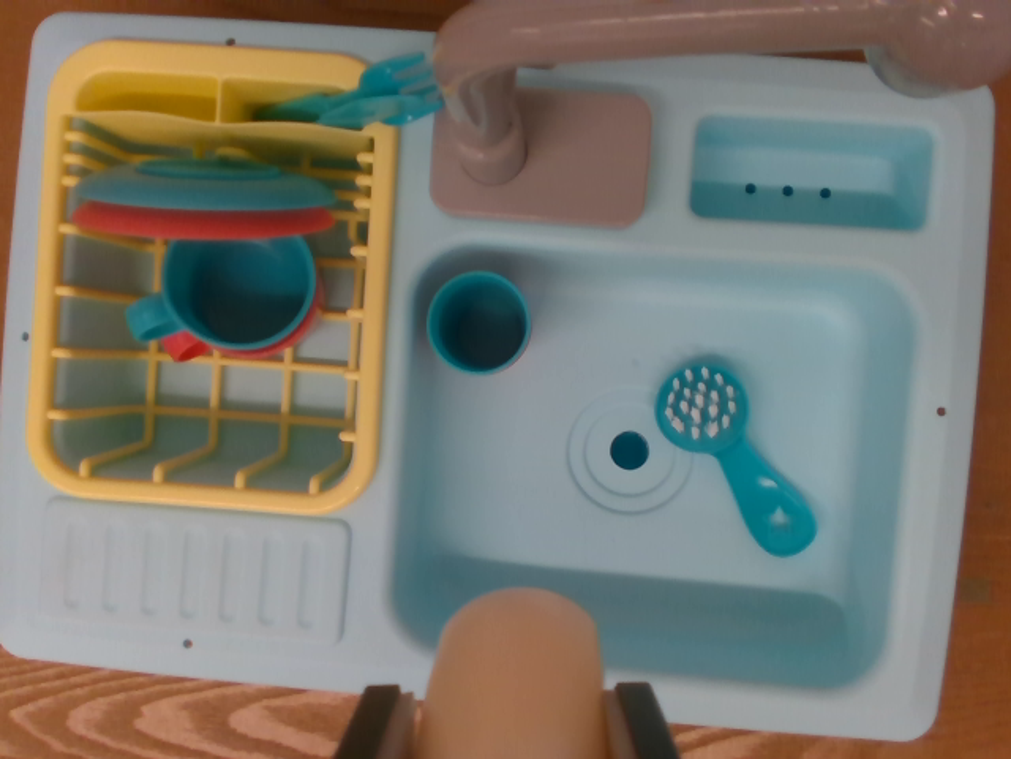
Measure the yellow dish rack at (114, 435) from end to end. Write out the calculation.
Physical span ≈ 18.3 cm
Edges: (198, 505), (226, 48)
Span in pixels = √((226 - 198)² + (505 - 48)²) = 458 px
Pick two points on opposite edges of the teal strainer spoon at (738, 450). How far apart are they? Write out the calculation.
Physical span ≈ 9.8 cm
Edges: (674, 375), (814, 538)
Span in pixels = √((814 - 674)² + (538 - 375)²) = 215 px
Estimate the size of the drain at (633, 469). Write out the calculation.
Physical span ≈ 5.6 cm
Edges: (595, 402), (654, 506)
Span in pixels = √((654 - 595)² + (506 - 402)²) = 120 px
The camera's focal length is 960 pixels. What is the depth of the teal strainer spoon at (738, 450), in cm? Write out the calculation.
Depth = focal length · physical span / span in pixels = 960 · 9.8 / 215 = 43.8 cm
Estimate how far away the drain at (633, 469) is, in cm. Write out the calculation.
Depth = focal length · physical span / span in pixels = 960 · 5.6 / 120 = 44.8 cm
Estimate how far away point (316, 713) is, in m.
0.511
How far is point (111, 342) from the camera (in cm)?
43.2
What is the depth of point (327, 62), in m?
0.382
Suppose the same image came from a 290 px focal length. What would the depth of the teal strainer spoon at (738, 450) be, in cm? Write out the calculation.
Depth = focal length · physical span / span in pixels = 290 · 9.8 / 215 = 13.2 cm
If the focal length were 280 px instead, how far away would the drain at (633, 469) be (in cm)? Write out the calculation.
Depth = focal length · physical span / span in pixels = 280 · 5.6 / 120 = 13.1 cm
